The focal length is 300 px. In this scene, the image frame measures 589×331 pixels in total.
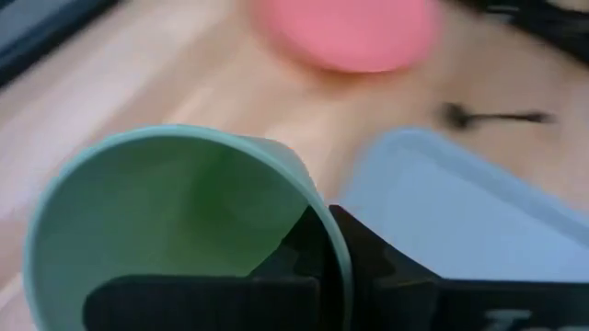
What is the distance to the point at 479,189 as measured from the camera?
0.341 meters

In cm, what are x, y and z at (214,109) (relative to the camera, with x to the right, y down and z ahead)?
(-9.0, -6.4, 32.5)

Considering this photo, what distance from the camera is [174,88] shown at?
325 millimetres

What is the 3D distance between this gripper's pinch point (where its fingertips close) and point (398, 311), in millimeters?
64

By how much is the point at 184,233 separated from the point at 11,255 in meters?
0.204

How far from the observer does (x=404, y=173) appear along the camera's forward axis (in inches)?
13.19

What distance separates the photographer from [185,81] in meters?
0.331

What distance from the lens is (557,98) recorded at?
427 mm

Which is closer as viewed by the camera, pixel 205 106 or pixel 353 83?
pixel 205 106

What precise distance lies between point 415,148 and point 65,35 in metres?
0.408

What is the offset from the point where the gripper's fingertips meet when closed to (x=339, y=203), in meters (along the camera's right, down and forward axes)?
(0.033, 0.018, 0.201)

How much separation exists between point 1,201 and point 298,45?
13.39 inches

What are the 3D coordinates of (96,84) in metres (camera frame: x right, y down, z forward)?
(-0.211, -0.089, 0.310)

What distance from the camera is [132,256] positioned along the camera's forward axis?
0.391 ft

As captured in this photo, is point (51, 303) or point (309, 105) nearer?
point (51, 303)

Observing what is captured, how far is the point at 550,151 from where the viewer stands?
386 millimetres

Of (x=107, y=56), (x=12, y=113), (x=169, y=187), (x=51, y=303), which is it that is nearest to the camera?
(x=51, y=303)

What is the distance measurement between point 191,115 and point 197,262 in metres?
0.211

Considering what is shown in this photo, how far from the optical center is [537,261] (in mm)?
322

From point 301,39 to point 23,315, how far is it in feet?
1.262

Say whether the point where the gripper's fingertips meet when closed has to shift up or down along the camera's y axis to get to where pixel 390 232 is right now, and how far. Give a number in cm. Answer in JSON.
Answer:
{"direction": "down", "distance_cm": 4.7}

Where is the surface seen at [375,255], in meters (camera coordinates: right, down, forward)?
(0.018, 0.020, 0.068)

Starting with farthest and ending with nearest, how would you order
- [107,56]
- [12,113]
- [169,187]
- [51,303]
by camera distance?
[107,56], [12,113], [169,187], [51,303]

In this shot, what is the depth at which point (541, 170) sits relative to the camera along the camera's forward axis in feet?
1.217

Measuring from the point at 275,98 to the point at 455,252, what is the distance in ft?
0.842

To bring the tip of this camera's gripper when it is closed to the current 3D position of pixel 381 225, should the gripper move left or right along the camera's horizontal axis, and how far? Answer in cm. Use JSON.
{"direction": "right", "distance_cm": 7.7}

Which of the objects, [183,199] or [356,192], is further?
[356,192]
